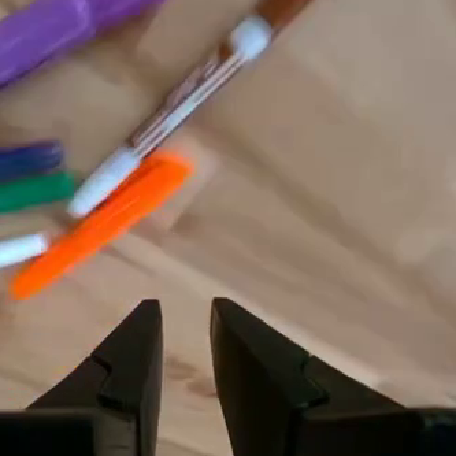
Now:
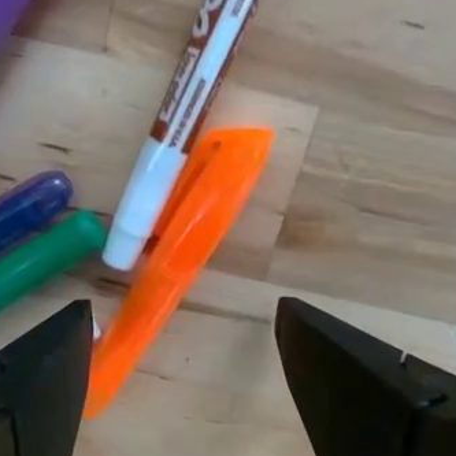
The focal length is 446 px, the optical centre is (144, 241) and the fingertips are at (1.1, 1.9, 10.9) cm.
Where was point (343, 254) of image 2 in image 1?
[205, 245]
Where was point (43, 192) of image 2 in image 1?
[44, 153]
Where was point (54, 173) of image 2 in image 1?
[56, 141]
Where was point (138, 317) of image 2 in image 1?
[75, 248]
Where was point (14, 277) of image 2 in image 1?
[4, 199]
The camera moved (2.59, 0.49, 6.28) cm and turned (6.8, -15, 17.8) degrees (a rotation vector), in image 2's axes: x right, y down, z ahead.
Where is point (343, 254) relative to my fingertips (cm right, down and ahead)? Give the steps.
Same point in image 1: (205, 245)
Lens distortion: small
Corrected for the turn = (205, 245) rotated by (-6.8, 15, -17.8) degrees = (337, 260)
Parallax in x = 337 - 343 = -6 px, too small to triangulate
Depth ≈ 11.2 cm
Right of the camera = (x - centre x) * depth / focal length = (343 - 144) * 11.2 / 446 = 5.0 cm
Down from the camera = (y - centre y) * depth / focal length = (254 - 241) * 11.2 / 446 = 0.3 cm
From the fingertips = (right, down, depth) - fingertips = (5.0, 0.3, 11.2) - (1.1, 1.9, 10.9) = (3.9, -1.6, 0.3) cm
Is that point where the fingertips would close? maybe
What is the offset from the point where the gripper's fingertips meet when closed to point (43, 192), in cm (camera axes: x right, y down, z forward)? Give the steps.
Same point in image 1: (44, 153)
Lens distortion: small
Corrected for the turn = (44, 153) rotated by (-6.8, 15, -17.8) degrees = (148, 224)
Parallax in x = 148 - 43 = 105 px
Pixels from centre = 148 - 144 = 4 px
Depth = (focal length * move right - pixels from centre * move ahead) / parallax = (446 * 2.59 - 4 * 6.28) / 105 = (1155.14 - 25.12) / 105 = 1130.02 / 105 = 10.8 cm
Right of the camera = (x - centre x) * depth / focal length = (43 - 144) * 10.8 / 446 = -2.4 cm
Down from the camera = (y - centre y) * depth / focal length = (192 - 241) * 10.8 / 446 = -1.2 cm
From the fingertips = (right, down, depth) - fingertips = (-2.4, -1.2, 10.8) - (1.1, 1.9, 10.9) = (-3.5, -3.1, -0.1) cm
Is that point where the fingertips would close? no
